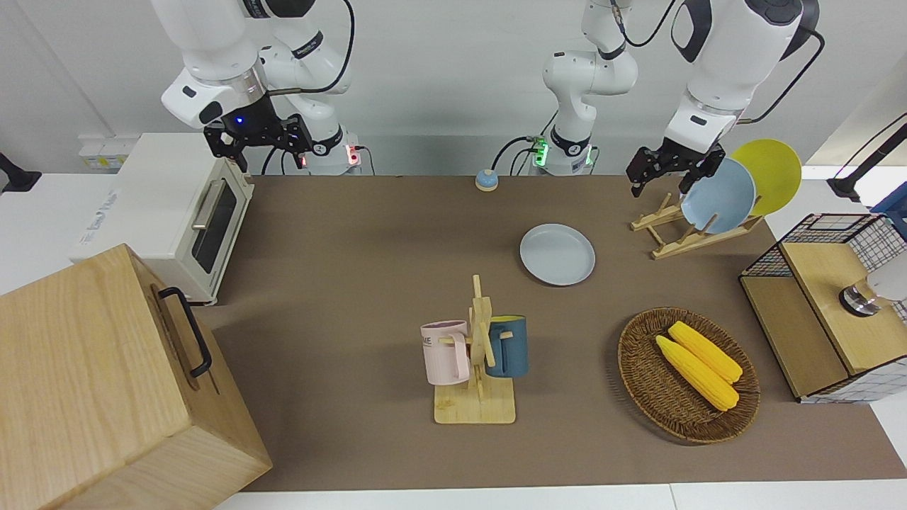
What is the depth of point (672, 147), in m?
0.695
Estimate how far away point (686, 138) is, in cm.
61.3
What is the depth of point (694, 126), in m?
0.612
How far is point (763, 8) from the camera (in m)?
0.512
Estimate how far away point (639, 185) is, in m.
0.774
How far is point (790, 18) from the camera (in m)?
0.512
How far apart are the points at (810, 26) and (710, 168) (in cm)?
23.2
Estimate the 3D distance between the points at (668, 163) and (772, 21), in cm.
24.8
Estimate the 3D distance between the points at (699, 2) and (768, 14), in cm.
11.0
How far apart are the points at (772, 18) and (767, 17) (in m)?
0.005
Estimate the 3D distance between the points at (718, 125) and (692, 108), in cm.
4.3
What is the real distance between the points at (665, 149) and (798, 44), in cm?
21.1
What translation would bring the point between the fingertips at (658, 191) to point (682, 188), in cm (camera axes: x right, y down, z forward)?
4.3, -0.7, 0.0
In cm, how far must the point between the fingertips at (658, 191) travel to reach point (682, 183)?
4.5
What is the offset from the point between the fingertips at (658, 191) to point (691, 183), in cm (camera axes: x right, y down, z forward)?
4.7, -1.1, -2.7
